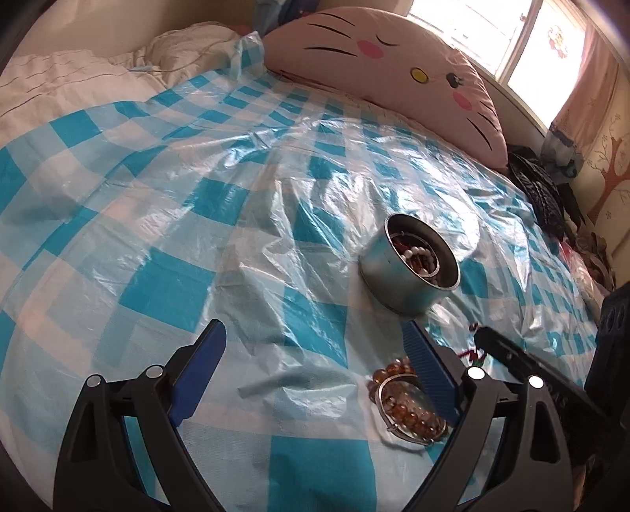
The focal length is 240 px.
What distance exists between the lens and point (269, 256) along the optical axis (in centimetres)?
19.3

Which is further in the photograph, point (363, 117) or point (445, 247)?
point (363, 117)

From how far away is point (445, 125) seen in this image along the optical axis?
2.309ft

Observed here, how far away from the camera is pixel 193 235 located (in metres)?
0.185

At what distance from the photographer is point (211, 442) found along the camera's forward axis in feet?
0.277

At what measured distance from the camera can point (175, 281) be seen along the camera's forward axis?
150 mm

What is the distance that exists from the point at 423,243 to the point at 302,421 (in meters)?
0.222

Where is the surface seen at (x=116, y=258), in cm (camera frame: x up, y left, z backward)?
(-0.1, 13.5, -12.7)

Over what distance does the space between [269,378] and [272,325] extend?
0.035 metres

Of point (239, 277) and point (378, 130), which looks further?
point (378, 130)

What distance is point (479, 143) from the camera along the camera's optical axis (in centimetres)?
70.6

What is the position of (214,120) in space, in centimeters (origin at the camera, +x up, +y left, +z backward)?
(22.5, 16.3, -33.3)

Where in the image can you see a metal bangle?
(408,406)

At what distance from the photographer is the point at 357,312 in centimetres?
19.3

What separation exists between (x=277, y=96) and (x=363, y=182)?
41.9 centimetres

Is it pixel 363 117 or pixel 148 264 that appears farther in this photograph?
pixel 363 117

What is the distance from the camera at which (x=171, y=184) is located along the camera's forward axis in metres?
0.198

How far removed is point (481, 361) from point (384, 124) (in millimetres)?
687
